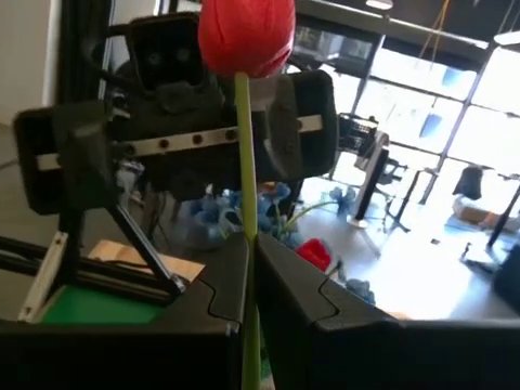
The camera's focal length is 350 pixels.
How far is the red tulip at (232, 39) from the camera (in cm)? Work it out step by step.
Actual span ≈ 3.2 cm
Edges: (199, 39), (291, 39)
Span in the image = 291 - 199 = 92 px
Distance from the camera = focal length × actual span / span in the image = 350 × 3.2 / 92 = 12.2 cm
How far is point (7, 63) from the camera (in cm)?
380.0
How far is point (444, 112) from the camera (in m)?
4.46
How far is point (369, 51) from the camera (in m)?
4.41
